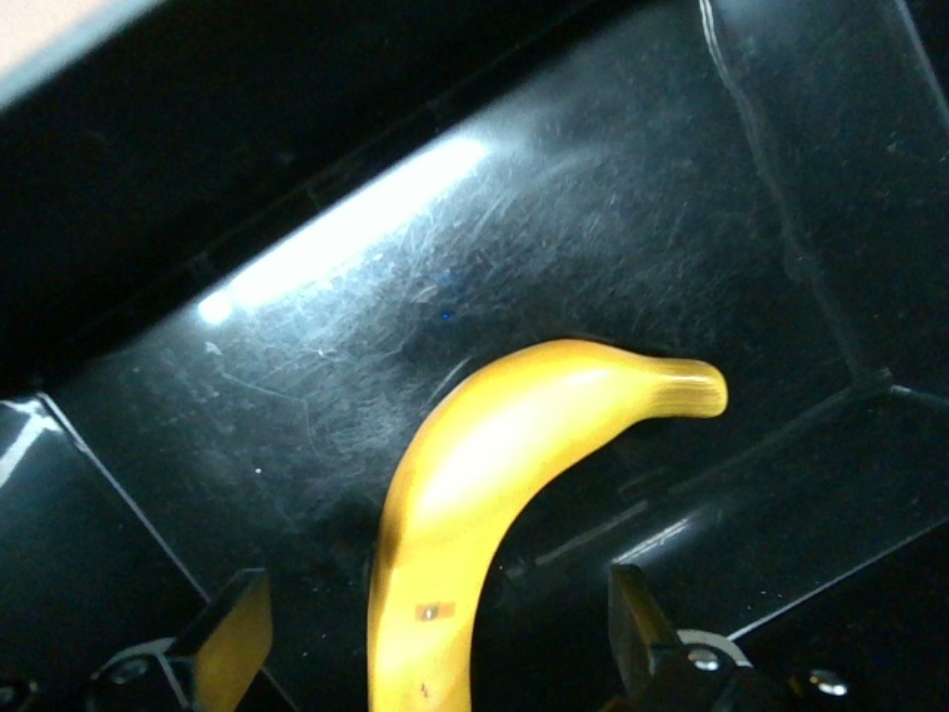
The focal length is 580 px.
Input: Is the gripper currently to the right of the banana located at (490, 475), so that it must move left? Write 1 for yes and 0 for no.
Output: 0
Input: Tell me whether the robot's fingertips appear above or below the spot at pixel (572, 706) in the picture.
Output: above
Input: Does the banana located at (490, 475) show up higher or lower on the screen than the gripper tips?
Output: higher
